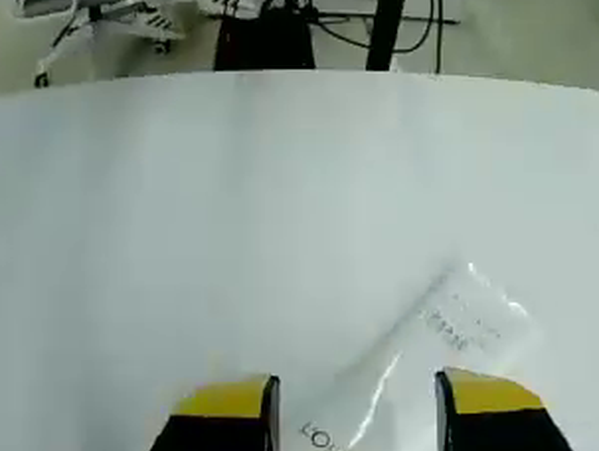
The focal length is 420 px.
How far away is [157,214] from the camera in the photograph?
0.235m

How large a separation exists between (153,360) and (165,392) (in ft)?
0.055

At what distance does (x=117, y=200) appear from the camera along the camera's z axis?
0.239 meters

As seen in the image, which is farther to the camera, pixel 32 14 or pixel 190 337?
pixel 32 14

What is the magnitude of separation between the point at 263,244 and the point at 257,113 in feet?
0.335

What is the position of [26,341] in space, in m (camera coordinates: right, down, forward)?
(-0.152, 0.065, 0.189)

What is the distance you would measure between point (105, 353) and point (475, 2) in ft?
7.608

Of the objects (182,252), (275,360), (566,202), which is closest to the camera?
(275,360)

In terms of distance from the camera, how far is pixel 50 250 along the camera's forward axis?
21.9 centimetres

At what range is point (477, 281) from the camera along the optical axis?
21.3 centimetres

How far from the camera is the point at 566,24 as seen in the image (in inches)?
72.34

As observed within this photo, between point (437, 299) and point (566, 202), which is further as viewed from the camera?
point (566, 202)

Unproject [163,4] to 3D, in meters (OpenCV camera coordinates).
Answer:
(-0.532, -0.792, 1.333)

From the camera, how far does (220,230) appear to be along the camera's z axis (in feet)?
0.754

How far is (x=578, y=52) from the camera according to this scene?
1.677 metres

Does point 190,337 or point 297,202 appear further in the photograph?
point 297,202

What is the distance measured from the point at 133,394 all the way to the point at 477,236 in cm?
20.6

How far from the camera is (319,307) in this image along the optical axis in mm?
207

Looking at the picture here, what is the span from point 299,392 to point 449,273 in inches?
4.01

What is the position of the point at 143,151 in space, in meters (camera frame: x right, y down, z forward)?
(-0.104, -0.047, 0.260)

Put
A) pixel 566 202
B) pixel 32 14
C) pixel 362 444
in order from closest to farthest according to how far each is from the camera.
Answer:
pixel 362 444
pixel 566 202
pixel 32 14

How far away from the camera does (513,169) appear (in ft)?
0.843

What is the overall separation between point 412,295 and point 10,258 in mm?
240
